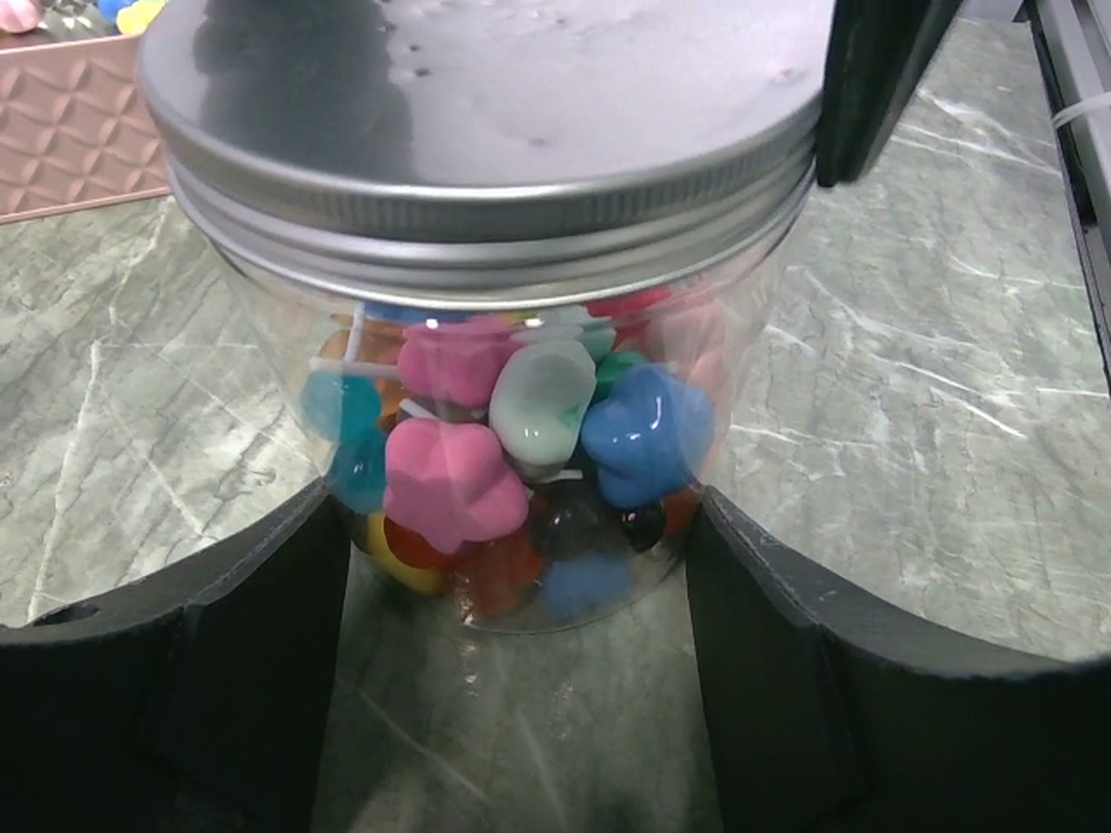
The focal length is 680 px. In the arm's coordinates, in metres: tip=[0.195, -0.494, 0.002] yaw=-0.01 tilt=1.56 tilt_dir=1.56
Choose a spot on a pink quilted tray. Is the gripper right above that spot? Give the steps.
Pink quilted tray: pixel (78, 137)
Going straight down, the gripper lands at: (525, 501)
Gap right in the picture ~ -0.142 m
Gap up in the picture ~ 0.118 m
Picture right, in the arm's axes = (cos(yaw), sin(yaw)) = (cos(-0.01), sin(-0.01)) = (1.000, -0.010)
Picture up, in the arm's axes = (-sin(yaw), cos(yaw)) = (0.010, 1.000)
Move = gap right * picture right + gap up * picture up = -0.142 * (1.000, -0.010) + 0.118 * (0.010, 1.000) = (-0.141, 0.119) m
New position = tip + move = (0.195, -0.494) + (-0.141, 0.119) = (0.054, -0.375) m
Length of the move = sqrt((-0.141)**2 + 0.119**2) = 0.185 m
Lined up (within 0.02 m)? 0.185 >= 0.02, so no
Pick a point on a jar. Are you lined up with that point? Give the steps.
Jar: pixel (499, 224)
Going straight down, the gripper lands at: (525, 501)
Gap right in the picture ~ 0.000 m
Gap up in the picture ~ -0.029 m, after correcting for the viewing angle (in raw pixels, the point is above the landing spot)
Picture right, in the arm's axes = (cos(yaw), sin(yaw)) = (cos(-0.01), sin(-0.01)) = (1.000, -0.010)
Picture up, in the arm's axes = (-sin(yaw), cos(yaw)) = (0.010, 1.000)
Move = gap right * picture right + gap up * picture up = 0.000 * (1.000, -0.010) + (-0.029) * (0.010, 1.000) = (0.000, -0.029) m
New position = tip + move = (0.195, -0.494) + (0.000, -0.029) = (0.195, -0.523) m
Length of the move = sqrt(0.000**2 + (-0.029)**2) = 0.029 m
Lined up (within 0.02 m)? 0.029 >= 0.02, so no
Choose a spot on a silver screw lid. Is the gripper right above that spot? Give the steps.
Silver screw lid: pixel (457, 146)
Going straight down, the gripper lands at: (525, 501)
Gap right in the picture ~ -0.004 m
Gap up in the picture ~ -0.023 m, after correcting for the viewing angle (in raw pixels, the point is above the landing spot)
Picture right, in the arm's axes = (cos(yaw), sin(yaw)) = (cos(-0.01), sin(-0.01)) = (1.000, -0.010)
Picture up, in the arm's axes = (-sin(yaw), cos(yaw)) = (0.010, 1.000)
Move = gap right * picture right + gap up * picture up = -0.004 * (1.000, -0.010) + (-0.023) * (0.010, 1.000) = (-0.004, -0.023) m
New position = tip + move = (0.195, -0.494) + (-0.004, -0.023) = (0.191, -0.517) m
Length of the move = sqrt((-0.004)**2 + (-0.023)**2) = 0.023 m
Lined up (within 0.02 m)? 0.023 >= 0.02, so no
